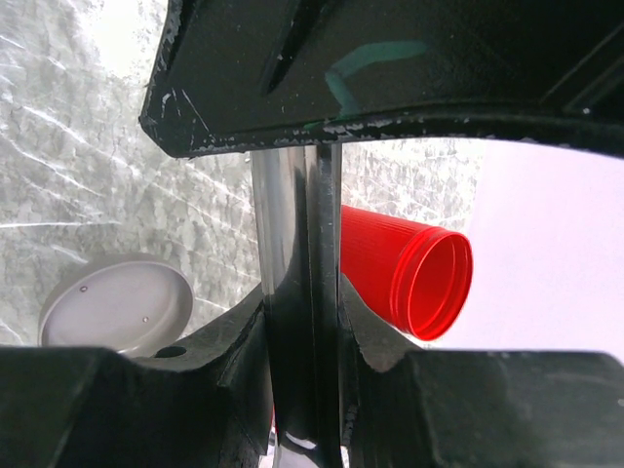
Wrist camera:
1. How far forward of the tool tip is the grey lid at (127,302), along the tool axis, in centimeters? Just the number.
7.4
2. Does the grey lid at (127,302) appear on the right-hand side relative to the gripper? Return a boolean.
False
